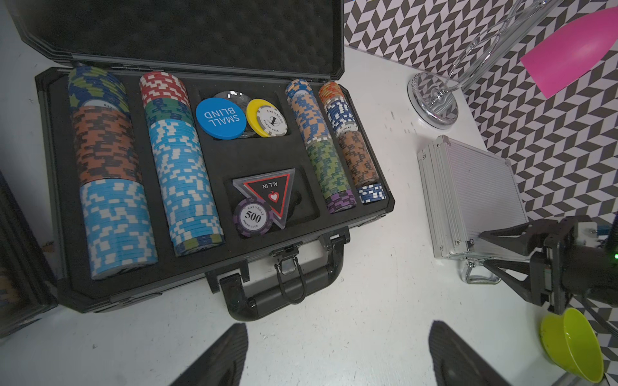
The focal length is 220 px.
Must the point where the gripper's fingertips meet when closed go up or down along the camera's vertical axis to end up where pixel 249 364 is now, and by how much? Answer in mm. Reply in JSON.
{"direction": "down", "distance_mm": 111}

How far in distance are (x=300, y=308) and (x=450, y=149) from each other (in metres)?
0.363

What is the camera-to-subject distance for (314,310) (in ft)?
0.892

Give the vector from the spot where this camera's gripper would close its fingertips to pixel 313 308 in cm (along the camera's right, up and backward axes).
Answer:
(-0.8, -7.8, -17.7)

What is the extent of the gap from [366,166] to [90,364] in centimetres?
33.4

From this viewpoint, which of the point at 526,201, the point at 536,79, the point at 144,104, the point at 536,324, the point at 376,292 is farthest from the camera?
the point at 526,201

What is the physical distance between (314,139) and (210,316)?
0.737 ft

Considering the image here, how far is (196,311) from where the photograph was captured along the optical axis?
224 millimetres

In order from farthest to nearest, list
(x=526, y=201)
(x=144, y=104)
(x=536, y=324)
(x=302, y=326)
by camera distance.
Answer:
(x=526, y=201), (x=536, y=324), (x=302, y=326), (x=144, y=104)

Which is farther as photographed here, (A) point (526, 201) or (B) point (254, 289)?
(A) point (526, 201)

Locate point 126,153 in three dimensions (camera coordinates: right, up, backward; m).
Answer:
(-0.166, 0.037, -0.186)

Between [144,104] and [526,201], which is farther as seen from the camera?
[526,201]

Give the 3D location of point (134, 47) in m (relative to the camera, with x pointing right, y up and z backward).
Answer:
(-0.189, 0.145, -0.220)

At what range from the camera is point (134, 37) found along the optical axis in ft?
0.716

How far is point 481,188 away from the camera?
15.68 inches

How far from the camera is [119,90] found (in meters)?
0.200

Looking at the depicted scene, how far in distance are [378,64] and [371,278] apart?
46.7 cm

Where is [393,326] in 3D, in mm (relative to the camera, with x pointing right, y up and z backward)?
(105, -168, -308)

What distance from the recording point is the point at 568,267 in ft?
0.791

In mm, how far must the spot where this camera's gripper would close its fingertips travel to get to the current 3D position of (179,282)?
159

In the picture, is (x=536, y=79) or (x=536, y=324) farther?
(x=536, y=324)

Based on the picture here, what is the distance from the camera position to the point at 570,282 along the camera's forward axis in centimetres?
23.9

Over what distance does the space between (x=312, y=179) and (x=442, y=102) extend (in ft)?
1.501

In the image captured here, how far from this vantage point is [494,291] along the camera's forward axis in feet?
1.376

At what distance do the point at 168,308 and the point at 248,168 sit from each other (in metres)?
0.155

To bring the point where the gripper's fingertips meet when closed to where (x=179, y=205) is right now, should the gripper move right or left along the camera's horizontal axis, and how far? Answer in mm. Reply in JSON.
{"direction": "left", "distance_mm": 122}

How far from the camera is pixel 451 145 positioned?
40.6cm
